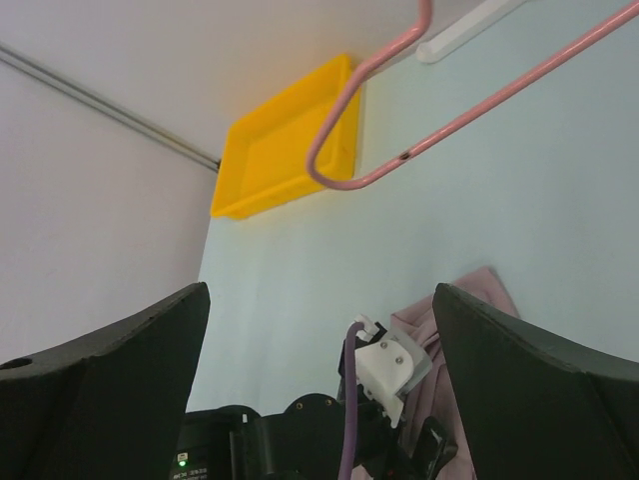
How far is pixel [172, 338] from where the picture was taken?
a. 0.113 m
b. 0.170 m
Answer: a
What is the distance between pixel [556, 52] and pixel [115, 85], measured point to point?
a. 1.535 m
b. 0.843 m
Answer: b
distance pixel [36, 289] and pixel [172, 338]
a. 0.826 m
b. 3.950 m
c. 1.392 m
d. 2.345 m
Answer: a
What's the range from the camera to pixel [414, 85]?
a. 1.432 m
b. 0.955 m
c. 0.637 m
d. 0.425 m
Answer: c
